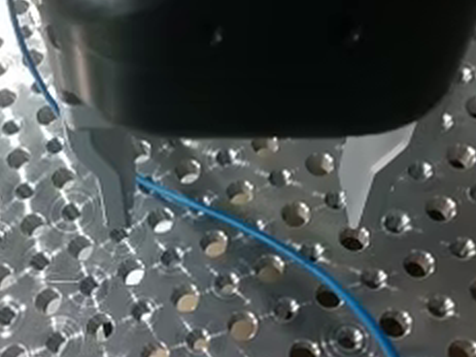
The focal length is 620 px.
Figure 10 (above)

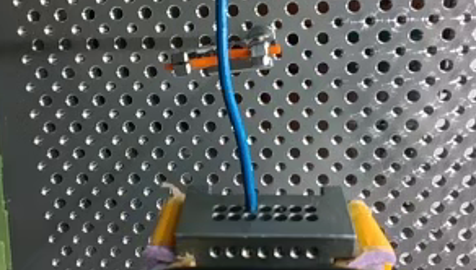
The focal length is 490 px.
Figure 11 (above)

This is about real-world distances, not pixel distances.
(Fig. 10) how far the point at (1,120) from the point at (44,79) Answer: It's about 2.3 cm.
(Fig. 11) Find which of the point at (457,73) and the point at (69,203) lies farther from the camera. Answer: The point at (69,203) is further away.
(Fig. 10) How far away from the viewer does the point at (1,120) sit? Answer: About 22.9 cm.
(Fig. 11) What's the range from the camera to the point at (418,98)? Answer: 32.1 cm, roughly.
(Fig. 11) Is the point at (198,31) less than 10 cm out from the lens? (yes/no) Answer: No.
